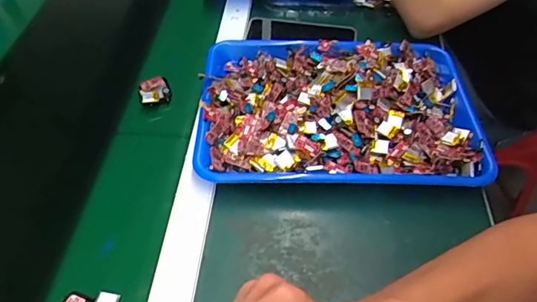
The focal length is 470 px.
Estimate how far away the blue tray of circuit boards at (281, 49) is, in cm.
57.2
